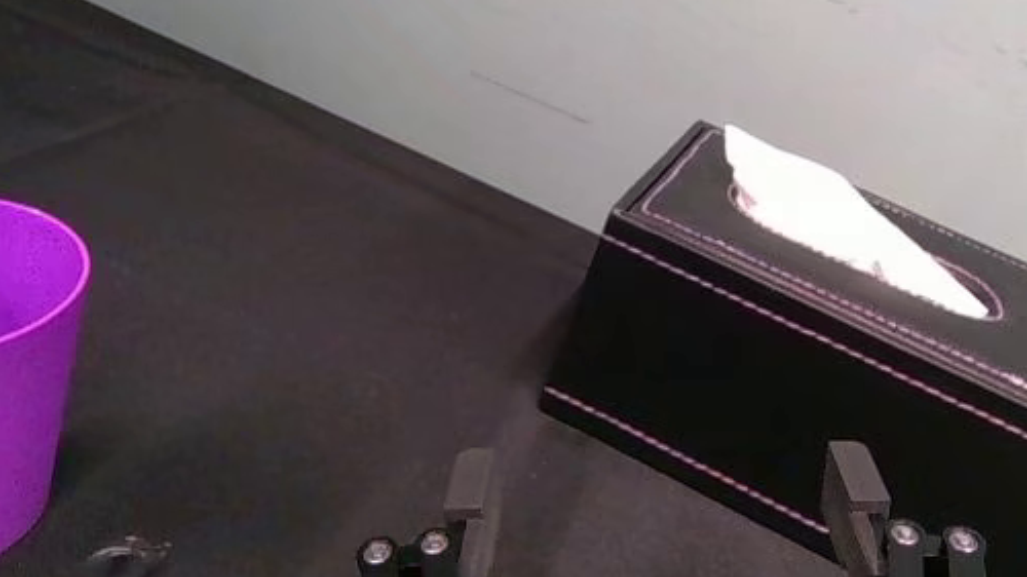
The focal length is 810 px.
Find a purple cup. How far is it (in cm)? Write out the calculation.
Position in the image: (15, 263)
Endpoints: (17, 204), (17, 539)
Span in pixels = 539 − 204 = 335 px
Physical span ≈ 8.9 cm
Depth = focal length × physical span / span in pixels = 810 × 8.9 / 335 = 21.5 cm
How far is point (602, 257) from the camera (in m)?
0.29
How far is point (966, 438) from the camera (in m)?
0.27
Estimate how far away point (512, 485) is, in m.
0.29
